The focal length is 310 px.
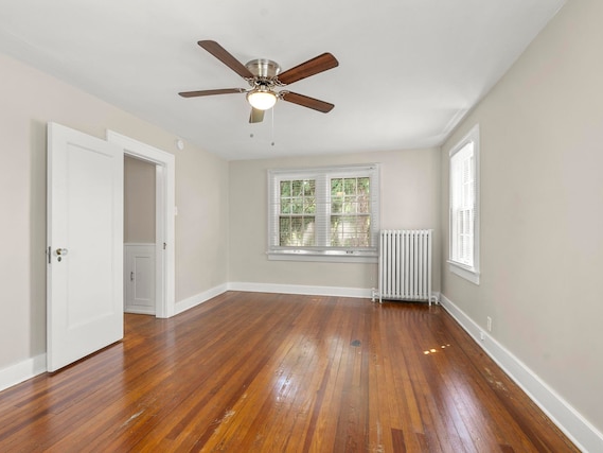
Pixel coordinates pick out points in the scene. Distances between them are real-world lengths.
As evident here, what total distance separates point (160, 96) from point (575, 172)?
3270 millimetres

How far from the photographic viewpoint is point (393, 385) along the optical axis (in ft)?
7.75

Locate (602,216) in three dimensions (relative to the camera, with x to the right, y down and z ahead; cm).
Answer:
(148, -5, 158)

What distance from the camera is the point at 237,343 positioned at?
320cm

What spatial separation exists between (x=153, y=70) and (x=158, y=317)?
302cm

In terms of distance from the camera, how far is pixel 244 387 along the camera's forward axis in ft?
7.54

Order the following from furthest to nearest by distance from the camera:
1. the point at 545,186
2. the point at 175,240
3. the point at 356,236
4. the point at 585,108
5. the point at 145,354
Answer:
the point at 356,236, the point at 175,240, the point at 145,354, the point at 545,186, the point at 585,108

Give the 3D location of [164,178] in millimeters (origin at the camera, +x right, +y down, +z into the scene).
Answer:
(-1794, -624, 4026)

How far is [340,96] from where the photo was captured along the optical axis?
3.02 meters

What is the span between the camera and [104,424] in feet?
6.03

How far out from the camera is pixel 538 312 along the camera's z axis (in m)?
2.16

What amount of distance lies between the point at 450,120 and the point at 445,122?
0.08 m

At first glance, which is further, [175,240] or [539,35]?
[175,240]

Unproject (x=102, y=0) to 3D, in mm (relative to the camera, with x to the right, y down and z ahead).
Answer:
(-1133, -1282, 1736)

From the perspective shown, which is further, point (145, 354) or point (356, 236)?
point (356, 236)

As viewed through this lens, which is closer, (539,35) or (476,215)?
(539,35)

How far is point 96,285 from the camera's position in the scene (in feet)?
9.66

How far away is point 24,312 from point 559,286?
3791mm

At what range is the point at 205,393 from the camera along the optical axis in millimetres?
2220

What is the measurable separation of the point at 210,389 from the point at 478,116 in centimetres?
358

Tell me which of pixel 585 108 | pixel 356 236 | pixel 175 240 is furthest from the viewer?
pixel 356 236

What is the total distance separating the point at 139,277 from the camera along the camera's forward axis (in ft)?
14.0

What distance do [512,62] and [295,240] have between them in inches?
155
